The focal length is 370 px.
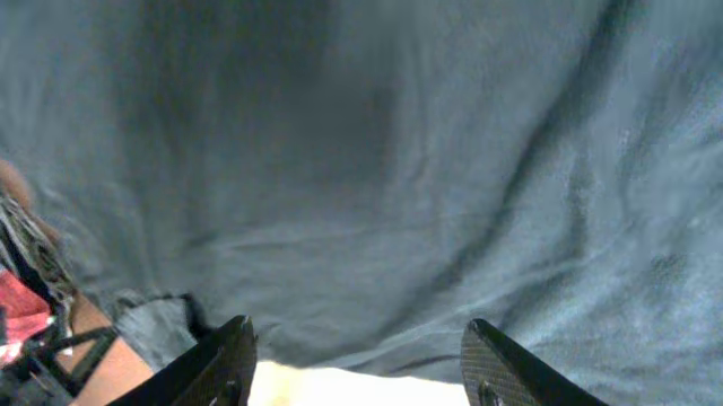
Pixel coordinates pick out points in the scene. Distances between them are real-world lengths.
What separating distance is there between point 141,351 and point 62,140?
0.30m

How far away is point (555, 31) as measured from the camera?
14.8 cm

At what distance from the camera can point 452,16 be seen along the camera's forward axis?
16.5cm

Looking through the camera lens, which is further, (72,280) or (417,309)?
(72,280)

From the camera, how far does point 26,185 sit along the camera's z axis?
0.51 metres

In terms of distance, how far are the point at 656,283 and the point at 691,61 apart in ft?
0.31

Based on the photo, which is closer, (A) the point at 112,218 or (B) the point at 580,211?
(B) the point at 580,211

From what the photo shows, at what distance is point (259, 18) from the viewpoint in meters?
0.22

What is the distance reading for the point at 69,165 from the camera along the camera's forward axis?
41.8 cm

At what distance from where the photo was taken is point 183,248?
356 mm

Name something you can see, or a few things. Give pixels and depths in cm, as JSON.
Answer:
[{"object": "fabric", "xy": [373, 147], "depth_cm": 21.0}]

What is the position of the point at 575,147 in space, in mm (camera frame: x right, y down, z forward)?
(95, -24, 160)

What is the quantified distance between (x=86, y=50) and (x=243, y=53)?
0.19 metres

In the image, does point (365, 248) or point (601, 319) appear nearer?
point (601, 319)

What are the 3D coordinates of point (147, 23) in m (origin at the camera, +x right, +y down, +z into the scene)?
(-0.156, -0.132, 0.268)

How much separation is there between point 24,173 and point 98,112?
0.26 m

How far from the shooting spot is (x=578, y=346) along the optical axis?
7.55 inches

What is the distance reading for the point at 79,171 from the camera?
0.41 m
